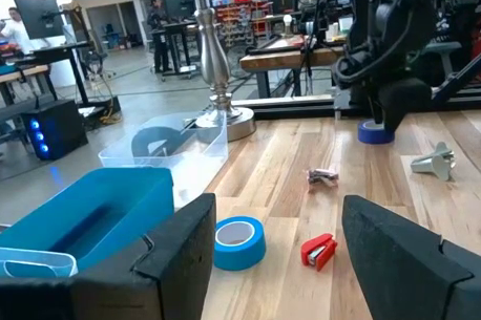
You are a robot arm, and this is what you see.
In the wrist view, the vertical jog that puts the tool tip in line with the blue tape roll at (239, 231) is 15.1 cm down.
Aligning the TCP with the blue tape roll at (239, 231) requires a shift to the left.
For the fingertips to be even with the blue tape roll at (239, 231), the arm must advance 23.2 cm.
